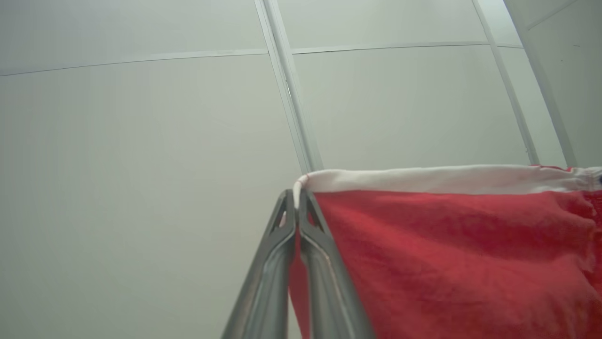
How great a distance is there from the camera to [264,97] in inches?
26.65

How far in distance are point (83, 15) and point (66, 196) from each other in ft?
1.54

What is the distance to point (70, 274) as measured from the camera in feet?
1.53

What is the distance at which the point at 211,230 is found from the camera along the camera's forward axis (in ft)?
1.87

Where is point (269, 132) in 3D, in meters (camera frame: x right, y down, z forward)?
(-0.092, -0.138, 0.664)

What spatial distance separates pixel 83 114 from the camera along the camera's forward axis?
528 millimetres

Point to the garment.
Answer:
(447, 254)

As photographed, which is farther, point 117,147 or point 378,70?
point 378,70

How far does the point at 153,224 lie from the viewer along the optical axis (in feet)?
1.76

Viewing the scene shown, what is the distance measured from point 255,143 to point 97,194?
387 millimetres

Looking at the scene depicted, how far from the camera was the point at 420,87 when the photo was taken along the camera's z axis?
0.86m

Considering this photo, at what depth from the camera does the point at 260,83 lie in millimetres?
682

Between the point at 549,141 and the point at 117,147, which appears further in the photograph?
the point at 549,141

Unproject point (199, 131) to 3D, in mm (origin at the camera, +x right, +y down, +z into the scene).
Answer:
(-269, -128, 606)

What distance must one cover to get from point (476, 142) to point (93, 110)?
1.24 meters

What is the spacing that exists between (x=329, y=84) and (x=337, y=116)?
0.11 meters

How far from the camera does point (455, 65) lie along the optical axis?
0.92 meters

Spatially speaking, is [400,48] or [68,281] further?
[400,48]
